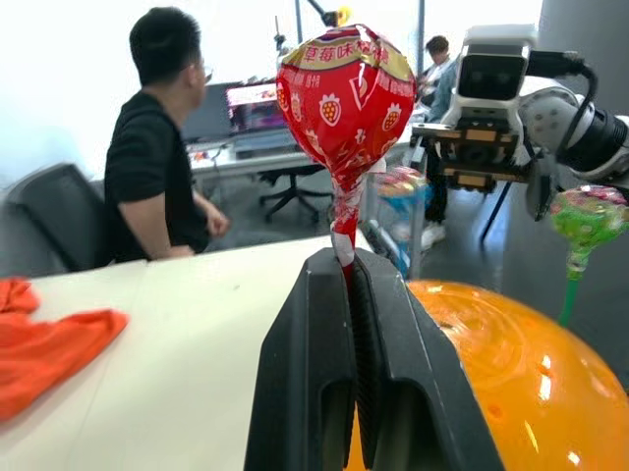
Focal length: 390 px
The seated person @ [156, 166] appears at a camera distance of 0.896 meters.
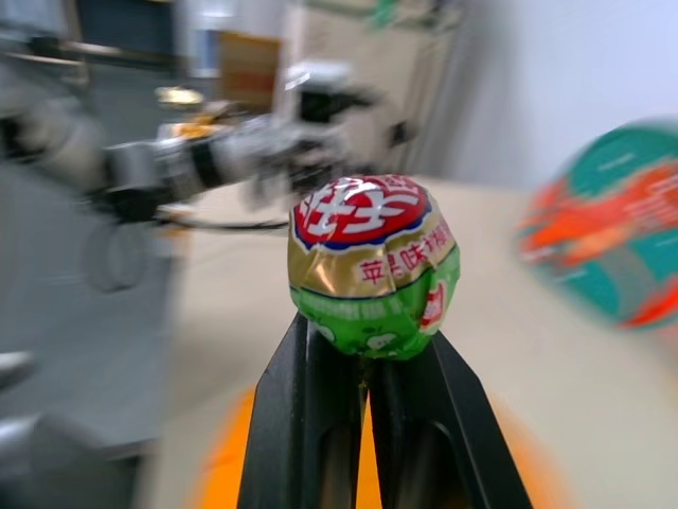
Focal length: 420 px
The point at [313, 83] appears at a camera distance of 0.343 meters.
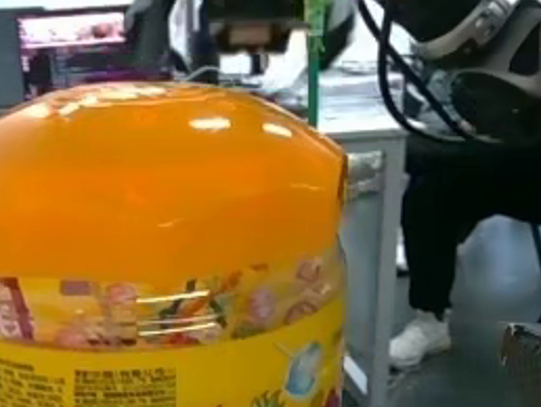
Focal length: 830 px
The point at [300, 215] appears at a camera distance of 0.229 meters.
